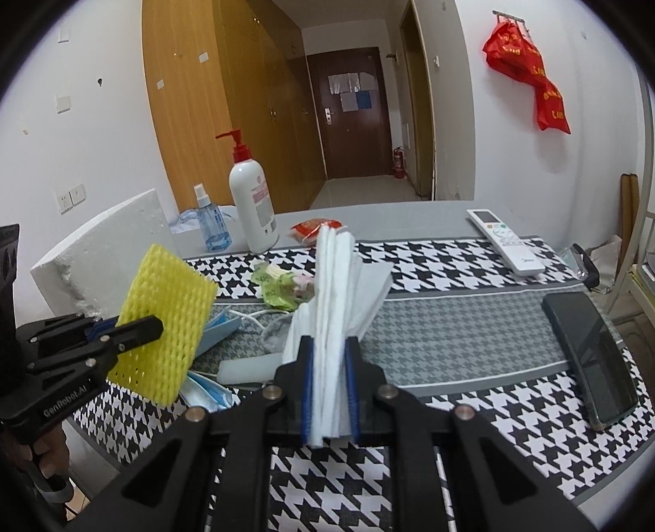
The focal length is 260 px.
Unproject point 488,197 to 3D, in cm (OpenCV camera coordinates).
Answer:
(84.4, -37.3, 110.7)

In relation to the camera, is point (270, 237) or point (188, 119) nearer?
point (270, 237)

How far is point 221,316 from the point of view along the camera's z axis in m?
0.234

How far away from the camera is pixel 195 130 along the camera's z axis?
1221 mm

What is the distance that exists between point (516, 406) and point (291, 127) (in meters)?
2.611

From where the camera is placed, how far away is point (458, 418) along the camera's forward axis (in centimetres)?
5.7

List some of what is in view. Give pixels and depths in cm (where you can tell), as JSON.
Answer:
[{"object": "phone", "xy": [589, 352]}, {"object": "blue spray bottle", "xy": [210, 224], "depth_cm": 41.8}, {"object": "remote", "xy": [508, 240], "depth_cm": 28.3}, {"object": "white cable", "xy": [248, 317]}, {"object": "red snack packet", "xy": [314, 228]}, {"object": "pump bottle", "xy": [254, 203], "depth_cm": 35.9}]

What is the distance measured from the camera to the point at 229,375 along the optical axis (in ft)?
0.630

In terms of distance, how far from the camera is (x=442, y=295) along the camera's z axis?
0.252m

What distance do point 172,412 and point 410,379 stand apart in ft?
0.698

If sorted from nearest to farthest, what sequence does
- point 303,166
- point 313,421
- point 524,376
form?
point 313,421 < point 524,376 < point 303,166

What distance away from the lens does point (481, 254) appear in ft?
0.992

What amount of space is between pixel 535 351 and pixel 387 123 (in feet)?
12.315

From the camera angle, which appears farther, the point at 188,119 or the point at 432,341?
the point at 188,119

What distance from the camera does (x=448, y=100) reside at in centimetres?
118.5

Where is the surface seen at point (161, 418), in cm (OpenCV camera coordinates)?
(-15.4, 13.8, 16.5)

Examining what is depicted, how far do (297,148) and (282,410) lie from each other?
2676 mm

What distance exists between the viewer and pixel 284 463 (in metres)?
0.133
